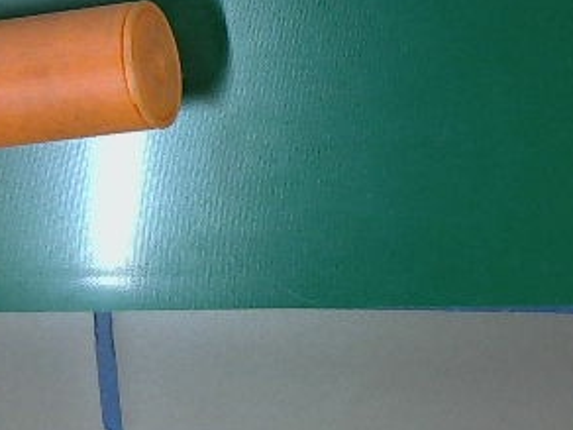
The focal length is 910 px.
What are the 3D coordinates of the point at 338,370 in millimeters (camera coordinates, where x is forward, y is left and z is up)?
(439, -25, -73)

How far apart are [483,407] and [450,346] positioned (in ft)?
0.112

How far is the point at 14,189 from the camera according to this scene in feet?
1.212

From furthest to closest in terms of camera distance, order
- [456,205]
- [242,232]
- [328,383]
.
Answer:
[328,383], [242,232], [456,205]

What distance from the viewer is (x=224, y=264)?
0.359 metres

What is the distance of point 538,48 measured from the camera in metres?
0.310

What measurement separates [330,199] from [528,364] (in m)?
0.143

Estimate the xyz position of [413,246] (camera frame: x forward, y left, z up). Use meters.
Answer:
(0.341, -0.047, -0.012)

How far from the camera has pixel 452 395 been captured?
0.431 meters

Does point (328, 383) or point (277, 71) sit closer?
point (277, 71)

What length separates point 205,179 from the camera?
352 millimetres

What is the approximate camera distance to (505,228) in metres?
0.331

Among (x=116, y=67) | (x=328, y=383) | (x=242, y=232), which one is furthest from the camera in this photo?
(x=328, y=383)

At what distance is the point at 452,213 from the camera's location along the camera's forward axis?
0.334m

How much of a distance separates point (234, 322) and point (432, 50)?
183 millimetres

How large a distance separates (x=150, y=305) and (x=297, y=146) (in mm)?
89

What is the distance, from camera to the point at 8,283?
0.382 m

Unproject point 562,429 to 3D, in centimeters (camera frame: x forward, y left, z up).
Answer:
(42.4, -12.9, -10.0)

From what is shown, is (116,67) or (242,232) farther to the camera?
(242,232)

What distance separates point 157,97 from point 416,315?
0.554ft

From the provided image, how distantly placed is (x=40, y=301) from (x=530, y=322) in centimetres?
21.2

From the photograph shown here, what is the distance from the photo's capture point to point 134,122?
32.1 centimetres

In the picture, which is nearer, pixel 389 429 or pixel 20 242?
pixel 20 242
